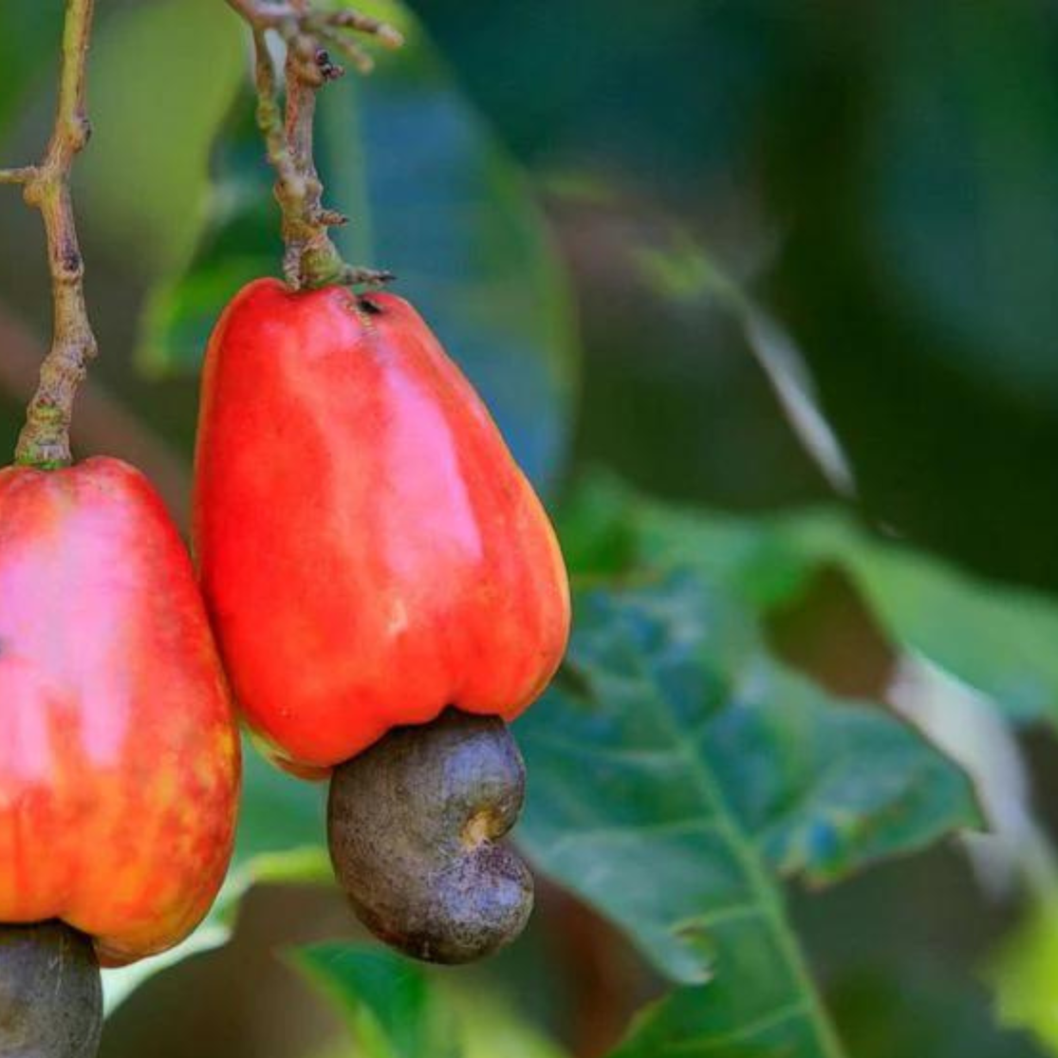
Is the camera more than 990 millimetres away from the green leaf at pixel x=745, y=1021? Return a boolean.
false
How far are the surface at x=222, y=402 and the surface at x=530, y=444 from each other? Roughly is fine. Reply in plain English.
Looks like 204 millimetres.
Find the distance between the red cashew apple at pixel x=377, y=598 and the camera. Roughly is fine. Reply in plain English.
It's 450 millimetres away.
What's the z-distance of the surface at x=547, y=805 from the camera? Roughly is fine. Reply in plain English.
The depth is 624 millimetres.
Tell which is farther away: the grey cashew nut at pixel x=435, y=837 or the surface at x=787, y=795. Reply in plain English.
The surface at x=787, y=795 is deeper.
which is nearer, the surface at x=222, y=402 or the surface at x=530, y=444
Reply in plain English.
The surface at x=222, y=402 sits closer.
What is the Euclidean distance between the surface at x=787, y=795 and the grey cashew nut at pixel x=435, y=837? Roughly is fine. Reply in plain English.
roughly 207 millimetres
